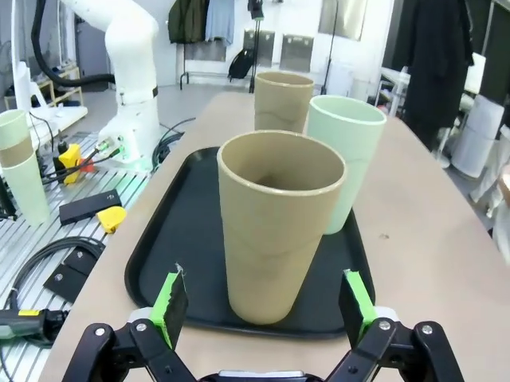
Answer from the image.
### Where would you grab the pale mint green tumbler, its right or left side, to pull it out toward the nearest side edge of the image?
right

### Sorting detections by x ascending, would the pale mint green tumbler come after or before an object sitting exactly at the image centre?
after

